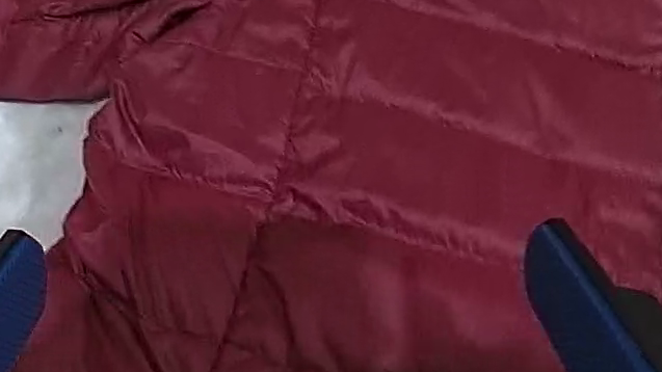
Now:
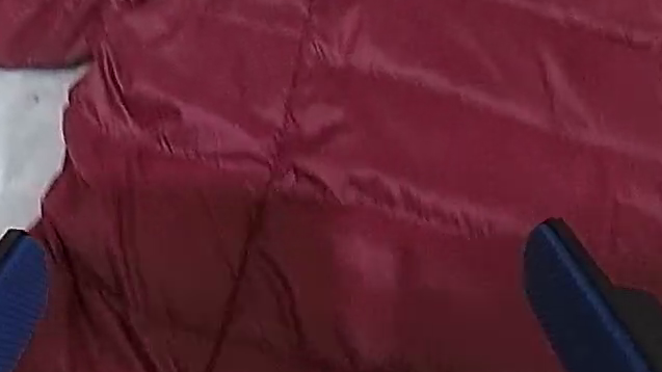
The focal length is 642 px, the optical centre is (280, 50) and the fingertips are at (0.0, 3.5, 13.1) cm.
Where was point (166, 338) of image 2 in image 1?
[173, 344]
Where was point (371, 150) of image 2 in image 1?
[364, 173]
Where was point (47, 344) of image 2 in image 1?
[63, 348]
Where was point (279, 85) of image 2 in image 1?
[279, 115]
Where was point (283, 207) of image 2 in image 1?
[281, 226]
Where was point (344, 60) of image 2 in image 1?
[341, 91]
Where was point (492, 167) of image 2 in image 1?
[479, 188]
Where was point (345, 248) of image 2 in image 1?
[337, 264]
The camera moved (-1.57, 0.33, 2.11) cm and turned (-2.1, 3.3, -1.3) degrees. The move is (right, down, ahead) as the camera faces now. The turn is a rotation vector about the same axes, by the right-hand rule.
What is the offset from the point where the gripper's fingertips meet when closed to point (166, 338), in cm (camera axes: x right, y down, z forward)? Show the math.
In image 1: (173, 344)
Lens distortion: large, but it has little effect on this depth
With the camera's turn undone = (173, 344) rotated by (2.1, -3.3, 1.3) degrees = (130, 316)
Parallax in x = 130 − 166 = -36 px
Pixels from centre = 130 − 280 = -150 px
Depth = (focal length × move right − pixels from centre × move ahead) / parallax = (642 × (-1.57) − (-150) × 2.11) / (-36) = (-1007.94 − (-316.5)) / (-36) = -691.44 / (-36) = 19.2 cm
Right of the camera ≈ -3.7 cm
Down from the camera ≈ 9.5 cm
From the fingertips = (right, down, depth) − fingertips = (-3.7, 9.5, 19.2) − (0.0, 3.5, 13.1) = (-3.7, 6.0, 6.1) cm
If I closed now, would that point be between the fingertips? no
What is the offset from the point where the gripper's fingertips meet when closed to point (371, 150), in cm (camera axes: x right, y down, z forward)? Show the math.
In image 1: (364, 173)
Lens distortion: small
With the camera's turn undone = (364, 173) rotated by (2.1, -3.3, 1.3) degrees = (324, 150)
Parallax in x = 324 − 371 = -47 px
Pixels from centre = 324 − 280 = 44 px
Depth = (focal length × move right − pixels from centre × move ahead) / parallax = (642 × (-1.57) − 44 × 2.11) / (-47) = (-1007.94 − 92.84) / (-47) = -1100.78 / (-47) = 23.4 cm
Right of the camera = (x − centre x) × depth / focal length = (371 − 280) × 23.4 / 642 = 3.3 cm
Down from the camera = (y − centre y) × depth / focal length = (150 − 50) × 23.4 / 642 = 3.6 cm
From the fingertips = (right, down, depth) − fingertips = (3.3, 3.6, 23.4) − (0.0, 3.5, 13.1) = (3.3, 0.1, 10.3) cm
If I closed now, would that point be between the fingertips? no
